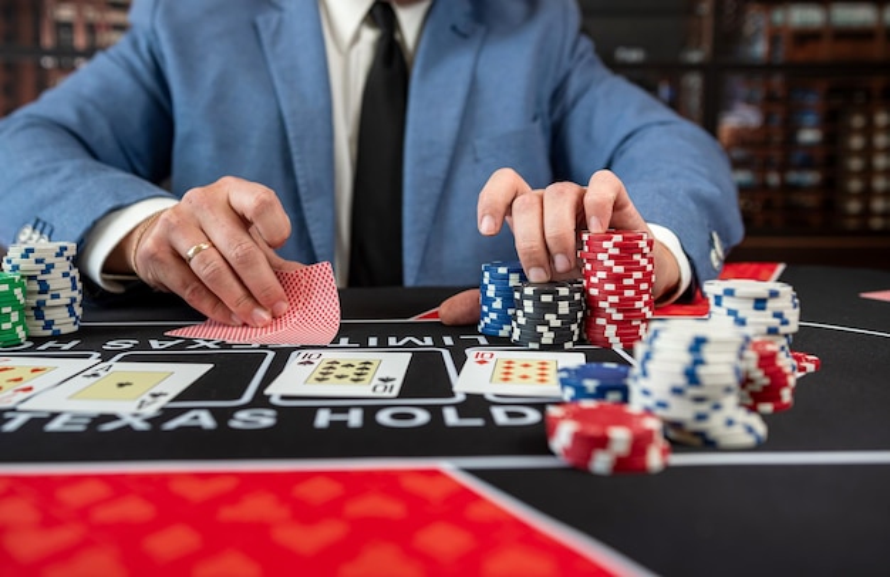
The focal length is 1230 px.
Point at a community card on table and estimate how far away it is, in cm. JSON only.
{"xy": [120, 388], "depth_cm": 50.3}
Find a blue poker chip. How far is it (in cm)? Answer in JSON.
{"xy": [594, 381], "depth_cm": 47.4}
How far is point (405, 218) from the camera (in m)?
0.931
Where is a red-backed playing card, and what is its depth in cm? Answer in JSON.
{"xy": [292, 323], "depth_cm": 62.2}
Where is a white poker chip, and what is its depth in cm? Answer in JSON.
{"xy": [748, 289], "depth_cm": 53.5}
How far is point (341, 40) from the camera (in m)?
0.969
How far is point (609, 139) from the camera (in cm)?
96.7
